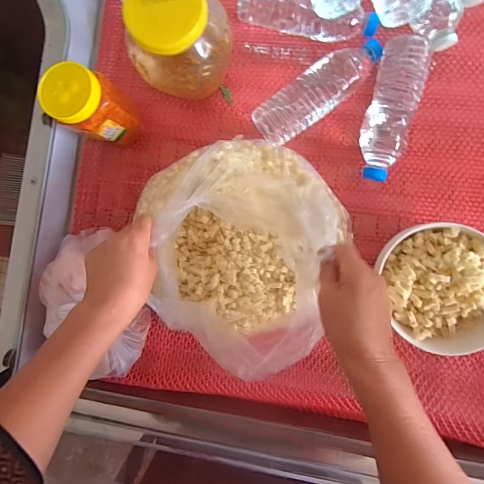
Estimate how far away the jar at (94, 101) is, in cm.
45.9
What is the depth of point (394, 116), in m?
0.45
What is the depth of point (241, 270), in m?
0.38
